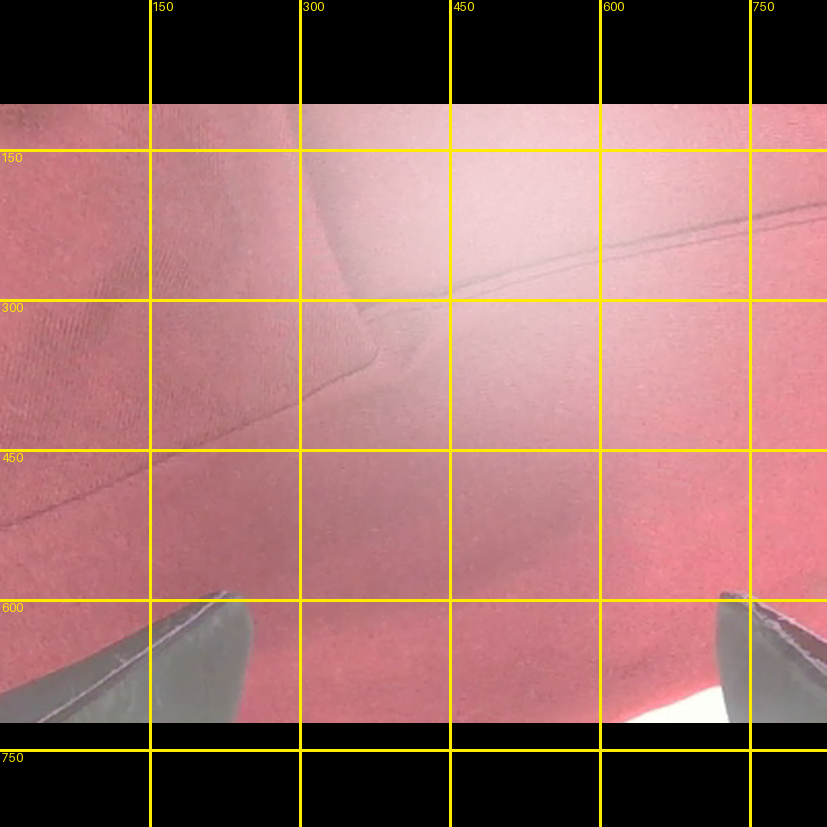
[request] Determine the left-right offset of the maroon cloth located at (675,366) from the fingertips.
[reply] right by 4.2 centimeters
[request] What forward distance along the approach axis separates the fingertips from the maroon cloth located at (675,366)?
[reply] 5.6 centimeters
